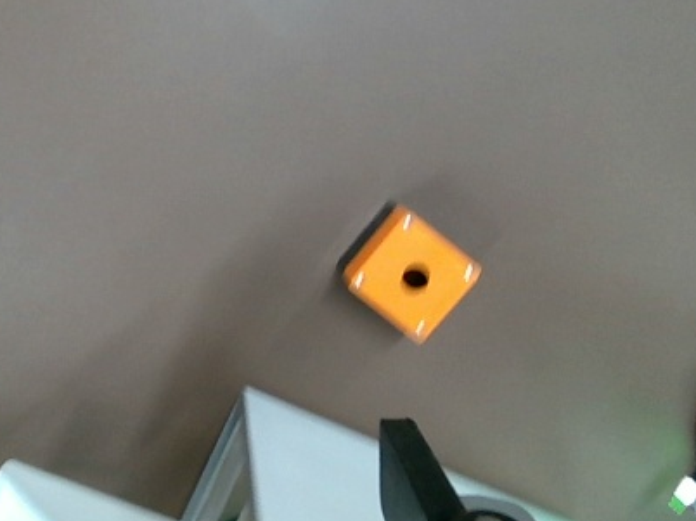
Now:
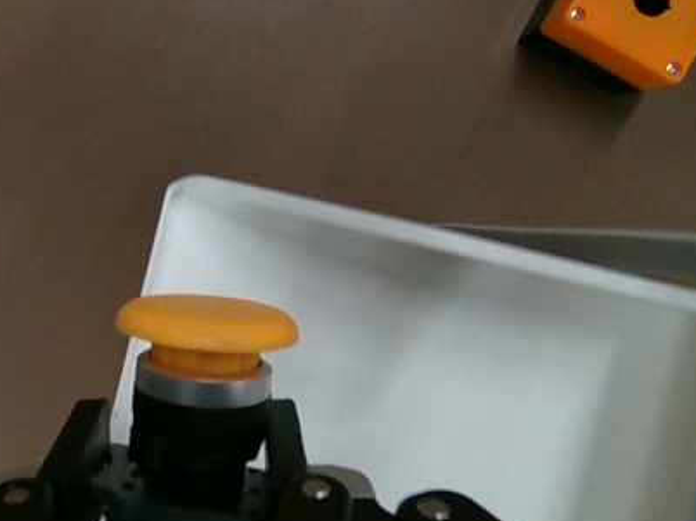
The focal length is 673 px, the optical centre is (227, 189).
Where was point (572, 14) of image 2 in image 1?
[358, 277]
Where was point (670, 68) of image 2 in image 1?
[422, 325]
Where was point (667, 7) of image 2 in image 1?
[425, 286]
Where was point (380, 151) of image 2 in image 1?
[220, 325]
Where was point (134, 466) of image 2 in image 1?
moved
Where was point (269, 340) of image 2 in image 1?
out of view
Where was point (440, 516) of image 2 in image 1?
on the gripper
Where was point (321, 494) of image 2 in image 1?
on the gripper
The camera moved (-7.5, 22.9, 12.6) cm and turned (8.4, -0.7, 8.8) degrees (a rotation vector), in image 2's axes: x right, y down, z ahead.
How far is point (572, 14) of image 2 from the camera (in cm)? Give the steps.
Same point in image 1: (358, 277)
Lens distortion: small
With the camera's turn undone = (358, 277) rotated by (-8.4, 0.7, -8.8) degrees = (390, 357)
Parallax in y = 357 - 14 = 343 px
Pixels from centre = 357 - 189 = 168 px
Depth = (focal length * move down - pixels from centre * move ahead) / parallax = (673 * 22.9 - 168 * 12.6) / 343 = (15411.7 - 2116.8) / 343 = 13294.9 / 343 = 38.8 cm
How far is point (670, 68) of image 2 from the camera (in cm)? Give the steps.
Same point in image 1: (422, 325)
Lens distortion: small
With the camera's turn undone = (422, 325) rotated by (-8.4, 0.7, -8.8) degrees = (466, 398)
Parallax in y = 398 - 68 = 330 px
Pixels from centre = 398 - 189 = 209 px
Depth = (focal length * move down - pixels from centre * move ahead) / parallax = (673 * 22.9 - 209 * 12.6) / 330 = (15411.7 - 2633.4) / 330 = 12778.3 / 330 = 38.7 cm
